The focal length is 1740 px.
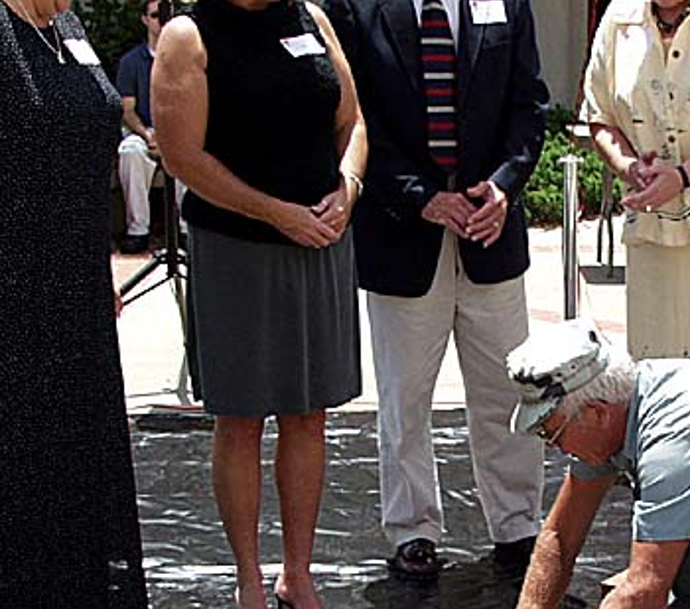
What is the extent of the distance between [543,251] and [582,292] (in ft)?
5.65

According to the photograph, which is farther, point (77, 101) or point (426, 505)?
point (426, 505)

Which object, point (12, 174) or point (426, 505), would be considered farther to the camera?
point (426, 505)

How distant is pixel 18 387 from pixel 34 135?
1.49ft

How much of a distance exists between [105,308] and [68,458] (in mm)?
288

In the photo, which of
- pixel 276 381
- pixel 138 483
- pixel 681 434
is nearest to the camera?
pixel 681 434

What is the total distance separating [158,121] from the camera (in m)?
3.56

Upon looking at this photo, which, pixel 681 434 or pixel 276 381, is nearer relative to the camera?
pixel 681 434

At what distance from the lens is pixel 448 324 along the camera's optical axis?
416cm

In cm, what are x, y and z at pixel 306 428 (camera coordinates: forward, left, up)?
(371, 8, -26)

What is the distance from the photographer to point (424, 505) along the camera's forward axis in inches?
163

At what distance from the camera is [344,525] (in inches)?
178

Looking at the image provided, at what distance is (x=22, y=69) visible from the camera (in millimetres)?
3090

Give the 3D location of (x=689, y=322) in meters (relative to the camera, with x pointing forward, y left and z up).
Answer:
(4.00, -0.79, -0.04)

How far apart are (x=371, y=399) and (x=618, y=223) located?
533 centimetres

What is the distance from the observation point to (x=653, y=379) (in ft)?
9.76

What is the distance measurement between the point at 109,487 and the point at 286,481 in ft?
1.83

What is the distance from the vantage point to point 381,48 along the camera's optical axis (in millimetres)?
4030

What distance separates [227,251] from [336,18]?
760mm

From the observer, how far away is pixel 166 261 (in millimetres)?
6437

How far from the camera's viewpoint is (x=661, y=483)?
113 inches

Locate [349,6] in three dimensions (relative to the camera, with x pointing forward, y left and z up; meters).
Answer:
(4.06, -0.01, 0.69)

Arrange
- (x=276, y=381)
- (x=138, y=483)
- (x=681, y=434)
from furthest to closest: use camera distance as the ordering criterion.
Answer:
(x=138, y=483), (x=276, y=381), (x=681, y=434)
